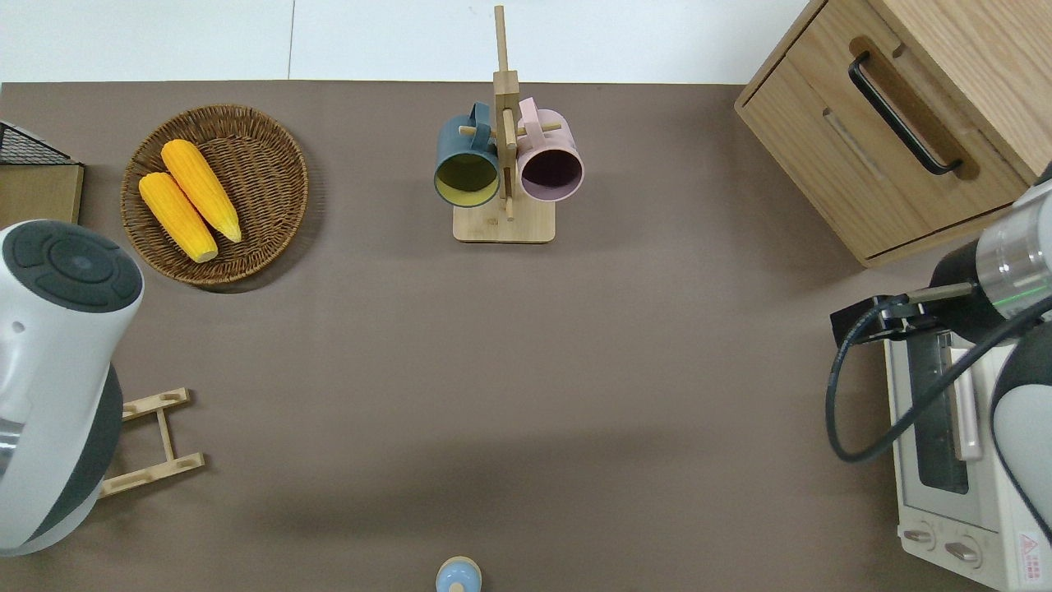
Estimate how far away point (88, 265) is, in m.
0.33
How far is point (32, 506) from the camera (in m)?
0.29
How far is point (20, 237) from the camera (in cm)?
31.0
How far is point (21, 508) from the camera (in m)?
0.29
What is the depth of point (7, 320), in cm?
29.9
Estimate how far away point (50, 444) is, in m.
0.30
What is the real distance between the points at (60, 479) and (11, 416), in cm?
4.1
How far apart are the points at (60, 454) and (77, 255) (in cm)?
11.1
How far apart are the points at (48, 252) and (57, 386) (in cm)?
7.4
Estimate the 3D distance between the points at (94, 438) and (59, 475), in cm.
2.5
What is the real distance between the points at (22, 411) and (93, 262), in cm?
8.8
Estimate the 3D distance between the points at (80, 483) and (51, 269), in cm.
11.9
